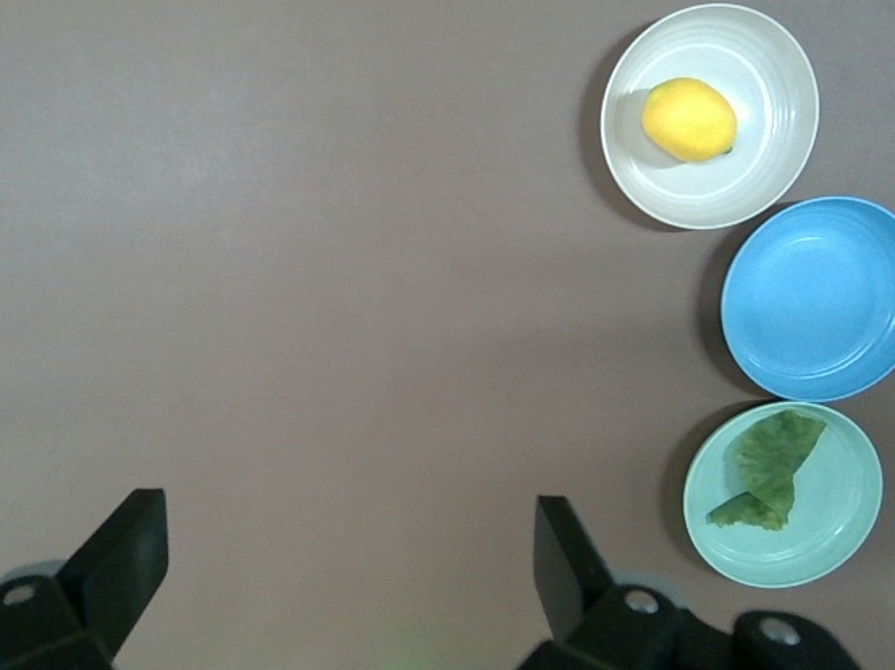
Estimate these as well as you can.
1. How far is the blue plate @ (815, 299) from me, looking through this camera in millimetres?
Roughly 601 millimetres.
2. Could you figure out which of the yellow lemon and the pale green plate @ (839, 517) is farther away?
The pale green plate.
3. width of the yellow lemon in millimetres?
Roughly 80 millimetres.
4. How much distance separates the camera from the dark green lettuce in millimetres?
Roughly 623 millimetres.
